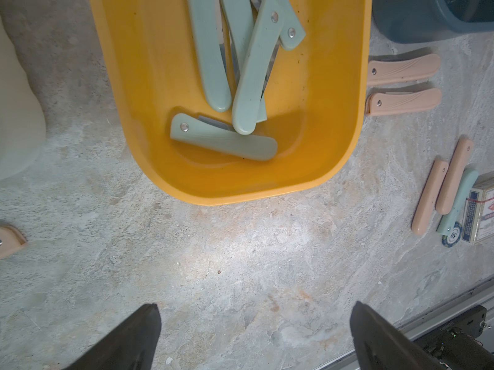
Input: Tell me the distance from the camera to the yellow box located at <314, 95>. In mm, please. Number only.
Output: 196
Input: Should the gripper go up or down in the onboard camera view so it's aimed squarely at the yellow box located at <314, 95>?
Output: up
Input: Sideways move to line up with the yellow box located at <314, 95>, please. In mm, please. Number only. Use signs: + is left.
Output: -55
